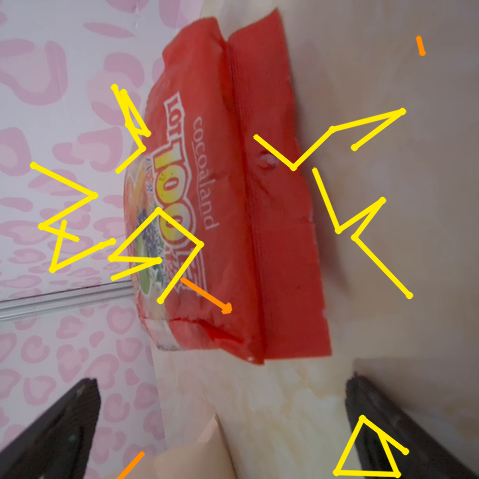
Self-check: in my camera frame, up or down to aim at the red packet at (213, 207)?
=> Up.
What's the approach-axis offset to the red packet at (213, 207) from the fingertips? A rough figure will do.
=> 3 cm.
